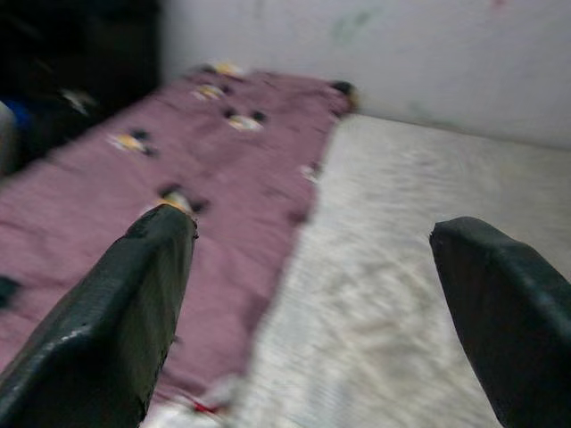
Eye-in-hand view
The estimated depth of the blanket seen at [135, 179] from the camera is 795 millimetres.
Depth-wise, of point [224, 94] and point [484, 323], the nearer is point [484, 323].
The distance between the camera and point [505, 271] comes out to 70 millimetres.
Seen from the camera, point [150, 124] lies further off than point [376, 283] by about 402 millimetres.
Point [170, 130] appears at a camera distance of 986 millimetres.
Judging by eye, point [197, 198] is 743 millimetres from the camera.
The direct distance between the blanket seen at [135, 179] and point [505, 271] works out to 820 millimetres.
Measured point to point, point [197, 198] and point [484, 323] are 704 millimetres apart.
